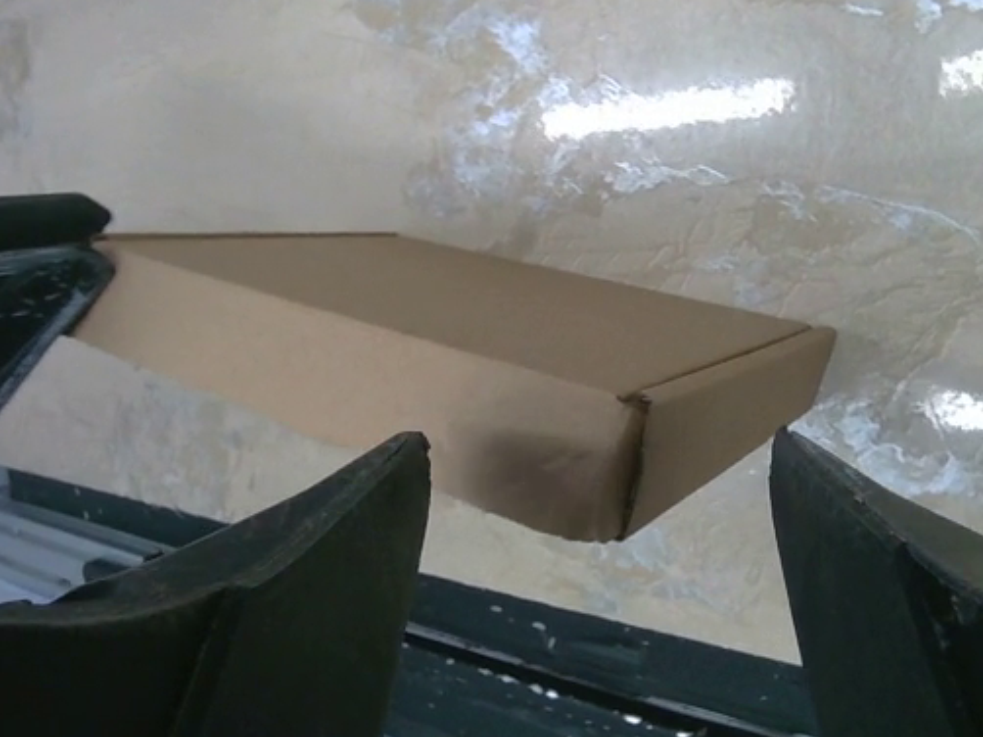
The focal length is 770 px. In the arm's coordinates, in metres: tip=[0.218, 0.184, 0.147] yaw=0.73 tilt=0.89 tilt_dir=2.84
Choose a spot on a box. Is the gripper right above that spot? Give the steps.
Box: at (576, 400)
Going straight down, the gripper lands at: (600, 445)
Gap right in the image ≈ -0.006 m
Gap up in the image ≈ 0.008 m
Image right, in the arm's axes = (cos(yaw), sin(yaw)) = (cos(0.73), sin(0.73)) = (0.745, 0.667)
Image up, in the arm's axes = (-sin(yaw), cos(yaw)) = (-0.667, 0.745)
Move = gap right × image right + gap up × image up = -0.006 × (0.745, 0.667) + 0.008 × (-0.667, 0.745) = (-0.010, 0.002) m
Target = tip + move = (0.218, 0.184) + (-0.010, 0.002) = (0.208, 0.186) m
Length of the move = √((-0.010)² + 0.002²) = 0.010 m
Lined up (within 0.02 m)? 0.010 < 0.02, so yes
